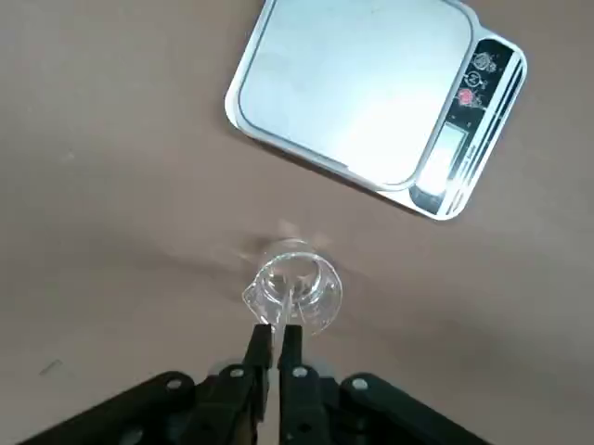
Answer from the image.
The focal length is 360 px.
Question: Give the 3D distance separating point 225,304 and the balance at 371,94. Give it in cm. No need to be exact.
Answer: 20 centimeters.

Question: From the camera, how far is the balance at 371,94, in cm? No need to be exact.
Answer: 25 centimeters.

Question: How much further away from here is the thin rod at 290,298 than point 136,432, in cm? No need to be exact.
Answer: 16 centimeters.

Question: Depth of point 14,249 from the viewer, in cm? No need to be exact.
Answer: 28 centimeters.

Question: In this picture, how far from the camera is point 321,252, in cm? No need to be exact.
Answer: 30 centimeters.

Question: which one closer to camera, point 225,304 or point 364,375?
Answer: Point 364,375.

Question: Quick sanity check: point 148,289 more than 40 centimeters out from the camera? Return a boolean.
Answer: False

